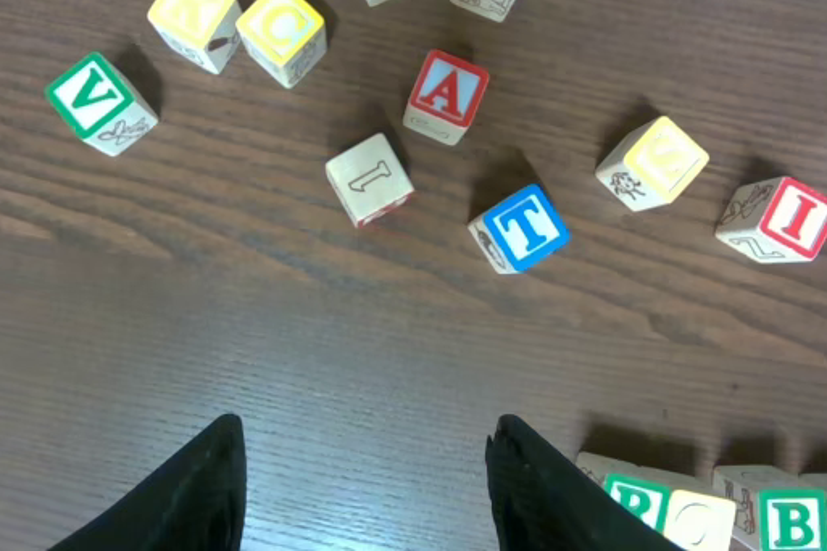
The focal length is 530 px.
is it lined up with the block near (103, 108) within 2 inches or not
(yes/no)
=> No.
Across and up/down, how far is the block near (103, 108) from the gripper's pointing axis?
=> Left by 4.5 inches, up by 1.2 inches.
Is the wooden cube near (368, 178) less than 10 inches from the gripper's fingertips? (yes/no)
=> Yes.
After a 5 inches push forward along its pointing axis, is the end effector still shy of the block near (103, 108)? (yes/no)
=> Yes.
